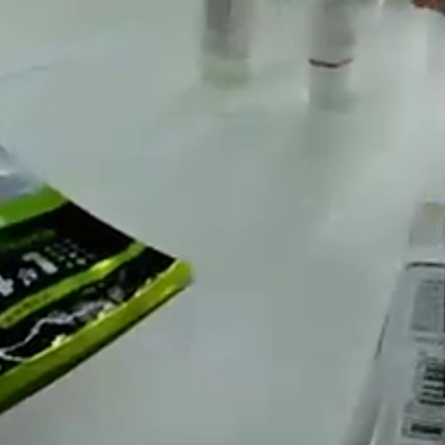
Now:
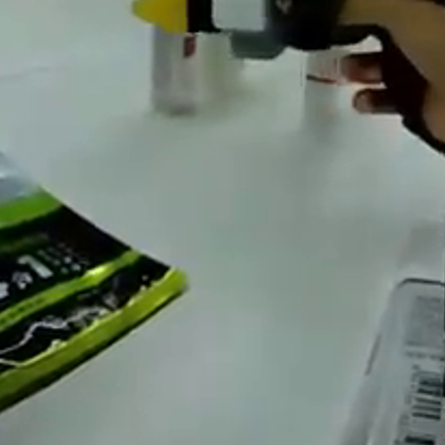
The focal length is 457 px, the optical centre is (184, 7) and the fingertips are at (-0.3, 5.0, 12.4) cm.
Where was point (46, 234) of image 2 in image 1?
[52, 230]
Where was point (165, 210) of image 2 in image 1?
[173, 205]
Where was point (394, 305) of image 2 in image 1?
[401, 289]
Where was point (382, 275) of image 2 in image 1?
[391, 257]
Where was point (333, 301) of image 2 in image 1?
[344, 288]
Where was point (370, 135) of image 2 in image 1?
[382, 120]
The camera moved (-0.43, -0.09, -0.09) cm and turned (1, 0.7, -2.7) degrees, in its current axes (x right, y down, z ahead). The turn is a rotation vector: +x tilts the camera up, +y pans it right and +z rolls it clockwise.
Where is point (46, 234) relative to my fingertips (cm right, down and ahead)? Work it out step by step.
Same point in image 1: (52, 230)
Lens distortion: significant, but it mostly cancels in the depth
With the camera's turn undone = (52, 230) rotated by (-1, -0.7, 2.7) degrees = (34, 234)
Shift in x = 34 - 46 = -12 px
Pixels from centre = 34 - 184 = -150 px
Depth = (focal length * move right - pixels from centre * move ahead) / shift = (457 * (-0.43) - (-150) * (-0.09)) / (-12) = (-196.51 - 13.5) / (-12) = -210.01 / (-12) = 17.5 cm
Right of the camera: about -6.0 cm
Down from the camera: about 9.9 cm
From the fingertips = (right, down, depth) - fingertips = (-6.0, 9.9, 17.5) - (-0.3, 5.0, 12.4) = (-5.7, 4.9, 5.1) cm
Between the fingers? no
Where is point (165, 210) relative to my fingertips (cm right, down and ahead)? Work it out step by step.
Same point in image 1: (173, 205)
Lens distortion: too large to triangulate
Depth by eye: about 20.6 cm
Right of the camera: about -0.9 cm
Down from the camera: about 9.8 cm
From the fingertips = (right, down, depth) - fingertips = (-0.9, 9.8, 20.6) - (-0.3, 5.0, 12.4) = (-0.6, 4.8, 8.2) cm
Between the fingers? no
